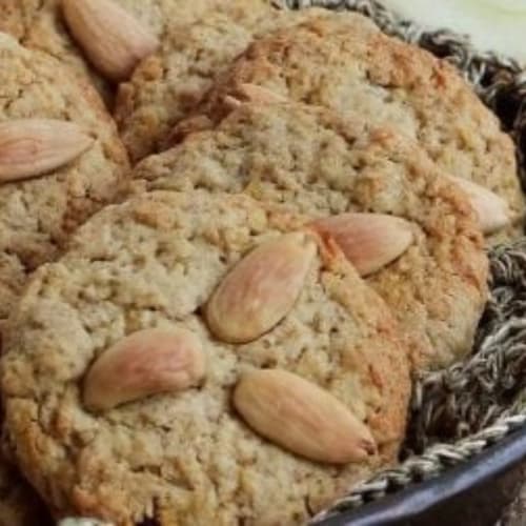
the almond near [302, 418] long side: 22 millimeters
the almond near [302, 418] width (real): 10 millimeters
